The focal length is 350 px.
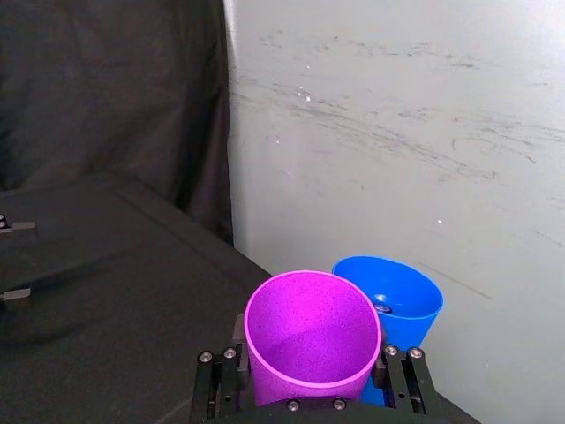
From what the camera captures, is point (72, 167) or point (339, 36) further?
point (72, 167)

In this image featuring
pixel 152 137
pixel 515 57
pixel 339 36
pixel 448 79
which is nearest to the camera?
pixel 515 57

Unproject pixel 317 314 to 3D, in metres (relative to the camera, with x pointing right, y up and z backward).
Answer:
(0.016, -0.047, -0.160)

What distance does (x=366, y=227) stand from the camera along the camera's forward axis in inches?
26.90

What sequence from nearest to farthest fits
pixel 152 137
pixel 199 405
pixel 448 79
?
1. pixel 199 405
2. pixel 448 79
3. pixel 152 137

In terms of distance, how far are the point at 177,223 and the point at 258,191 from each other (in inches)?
14.22

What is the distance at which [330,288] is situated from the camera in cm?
15.6

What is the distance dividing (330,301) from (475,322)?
1.733 feet

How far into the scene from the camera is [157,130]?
2.717ft

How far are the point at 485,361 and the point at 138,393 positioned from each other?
0.545 metres

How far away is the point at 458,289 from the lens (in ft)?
1.886

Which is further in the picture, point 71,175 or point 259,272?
point 71,175

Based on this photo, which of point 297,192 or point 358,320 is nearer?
point 358,320

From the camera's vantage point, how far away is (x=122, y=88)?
0.751 meters

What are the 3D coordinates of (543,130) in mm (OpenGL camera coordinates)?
(324, 102, -427)

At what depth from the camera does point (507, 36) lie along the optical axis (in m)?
0.428

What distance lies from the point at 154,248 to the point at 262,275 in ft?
0.574

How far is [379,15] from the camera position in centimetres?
54.4

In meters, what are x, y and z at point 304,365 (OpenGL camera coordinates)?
(0.011, -0.073, -0.166)

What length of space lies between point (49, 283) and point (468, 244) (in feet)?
1.964

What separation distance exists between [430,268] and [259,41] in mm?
588

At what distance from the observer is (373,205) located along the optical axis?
0.657 meters

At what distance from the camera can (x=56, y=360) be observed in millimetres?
344
